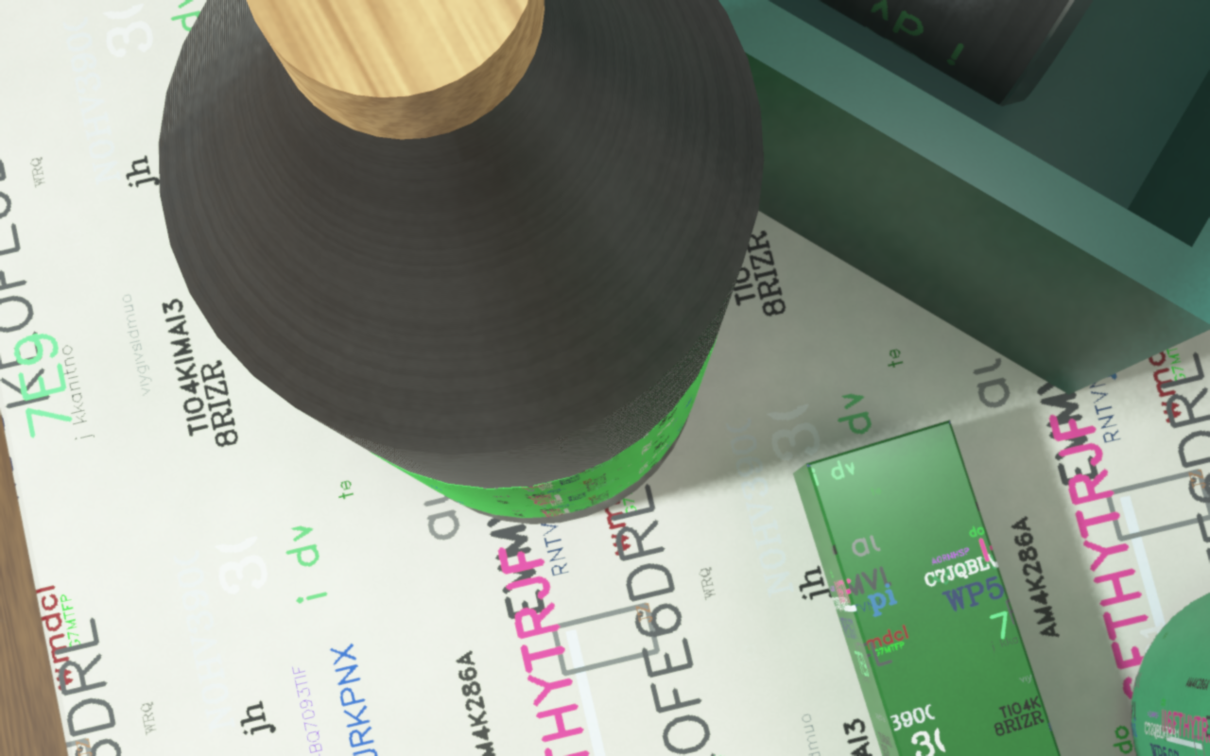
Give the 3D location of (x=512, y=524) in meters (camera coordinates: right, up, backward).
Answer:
(-0.025, -0.040, -0.479)

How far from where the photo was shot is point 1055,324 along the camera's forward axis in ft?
1.400

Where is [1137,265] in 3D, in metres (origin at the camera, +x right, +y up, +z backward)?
(0.111, 0.024, -0.364)

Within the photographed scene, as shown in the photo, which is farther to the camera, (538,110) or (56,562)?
(56,562)

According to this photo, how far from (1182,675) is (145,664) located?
27.1 centimetres

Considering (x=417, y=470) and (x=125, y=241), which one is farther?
(x=125, y=241)

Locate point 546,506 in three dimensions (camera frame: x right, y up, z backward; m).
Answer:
(-0.013, -0.029, -0.392)

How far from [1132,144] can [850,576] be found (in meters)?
0.151

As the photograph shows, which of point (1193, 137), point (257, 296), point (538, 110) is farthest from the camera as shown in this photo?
point (1193, 137)

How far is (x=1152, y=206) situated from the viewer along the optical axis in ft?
1.461

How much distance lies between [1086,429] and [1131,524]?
0.093 feet

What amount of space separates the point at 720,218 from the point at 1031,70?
0.221 m

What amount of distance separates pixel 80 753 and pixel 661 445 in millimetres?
194

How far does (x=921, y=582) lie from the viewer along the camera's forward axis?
43.9 centimetres

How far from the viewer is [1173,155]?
1.514 ft

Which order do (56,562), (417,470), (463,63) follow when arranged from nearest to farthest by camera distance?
(463,63), (417,470), (56,562)

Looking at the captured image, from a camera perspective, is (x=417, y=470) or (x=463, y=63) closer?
(x=463, y=63)

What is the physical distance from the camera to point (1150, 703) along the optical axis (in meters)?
0.450

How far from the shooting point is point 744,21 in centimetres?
37.2

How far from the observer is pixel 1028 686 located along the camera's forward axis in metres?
0.436

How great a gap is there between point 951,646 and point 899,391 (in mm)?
78

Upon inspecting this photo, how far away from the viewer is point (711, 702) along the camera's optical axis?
0.472m

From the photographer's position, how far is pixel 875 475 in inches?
17.42
